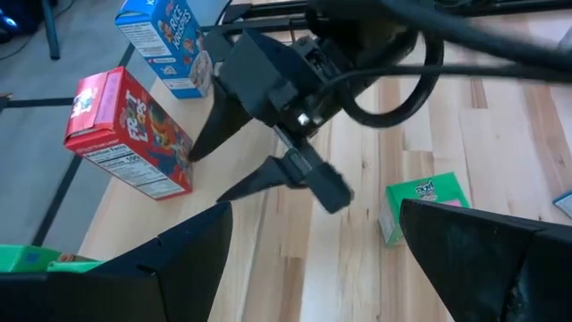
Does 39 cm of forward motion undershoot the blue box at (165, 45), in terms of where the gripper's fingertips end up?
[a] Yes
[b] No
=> b
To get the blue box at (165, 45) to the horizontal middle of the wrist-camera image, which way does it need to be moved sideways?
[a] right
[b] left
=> a
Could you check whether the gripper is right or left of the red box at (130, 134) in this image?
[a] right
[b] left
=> a
